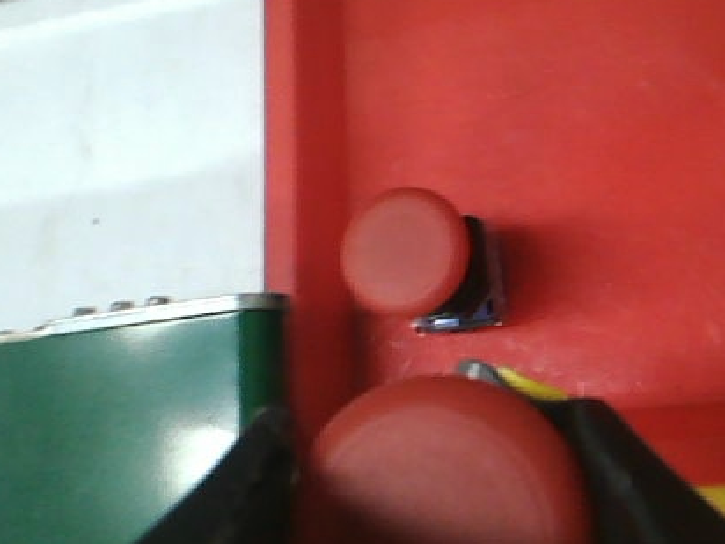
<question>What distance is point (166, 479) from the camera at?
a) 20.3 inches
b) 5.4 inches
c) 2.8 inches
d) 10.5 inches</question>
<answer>d)</answer>
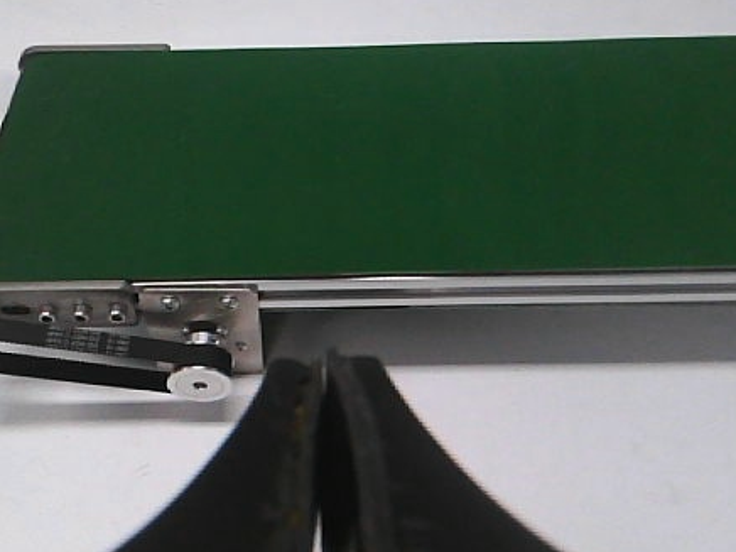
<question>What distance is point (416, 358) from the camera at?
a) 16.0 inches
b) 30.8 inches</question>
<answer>a)</answer>
